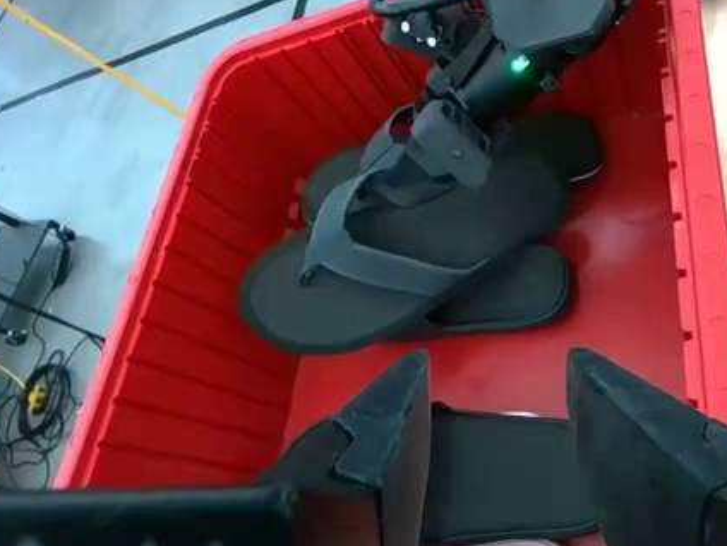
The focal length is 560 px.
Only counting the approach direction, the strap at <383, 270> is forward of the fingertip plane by 0.304 meters.
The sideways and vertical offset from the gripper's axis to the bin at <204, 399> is 0.222 meters to the left and 0.215 meters down.
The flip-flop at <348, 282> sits 0.349 meters from the gripper's fingertips.
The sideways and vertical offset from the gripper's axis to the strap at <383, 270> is 0.060 meters to the left and 0.091 meters down.
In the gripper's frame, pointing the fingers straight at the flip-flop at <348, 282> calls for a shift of 0.090 meters to the left and 0.107 meters down.
